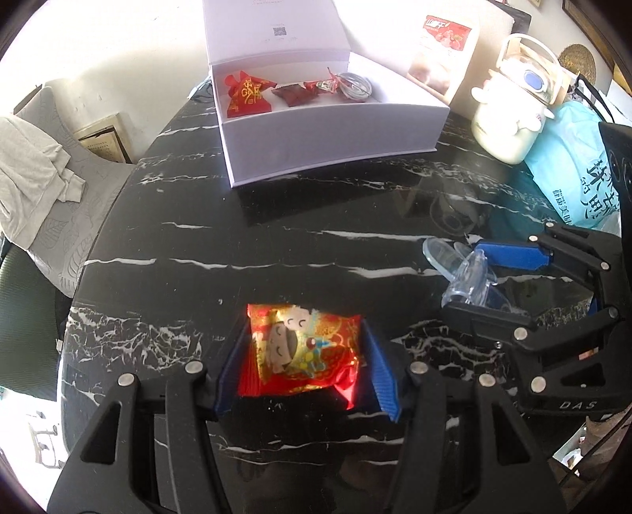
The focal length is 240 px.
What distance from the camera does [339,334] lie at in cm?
9.9

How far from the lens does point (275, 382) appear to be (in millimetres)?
93

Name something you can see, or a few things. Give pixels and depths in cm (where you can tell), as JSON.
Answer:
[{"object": "blue bag", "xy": [569, 166]}, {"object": "red snack packet", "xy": [304, 348], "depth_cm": 9.6}]

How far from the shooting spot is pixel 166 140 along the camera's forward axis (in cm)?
23.5

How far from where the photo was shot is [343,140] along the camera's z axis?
0.615ft

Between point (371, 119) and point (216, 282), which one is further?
point (371, 119)

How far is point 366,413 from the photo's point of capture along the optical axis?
0.11m

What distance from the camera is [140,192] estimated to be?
0.19m

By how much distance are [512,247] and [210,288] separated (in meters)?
0.20

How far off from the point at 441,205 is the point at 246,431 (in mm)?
220

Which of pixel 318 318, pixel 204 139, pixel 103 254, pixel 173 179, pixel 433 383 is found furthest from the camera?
pixel 204 139

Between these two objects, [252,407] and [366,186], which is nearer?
[252,407]

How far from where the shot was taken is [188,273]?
0.15 metres

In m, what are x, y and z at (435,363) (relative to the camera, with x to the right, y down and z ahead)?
(0.077, 0.066, 0.120)

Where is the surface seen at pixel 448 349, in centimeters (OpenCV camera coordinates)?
(8.7, 6.0, 12.4)

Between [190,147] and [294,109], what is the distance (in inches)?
5.47

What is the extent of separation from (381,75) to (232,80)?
0.653 ft

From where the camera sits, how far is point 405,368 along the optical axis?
0.08 metres
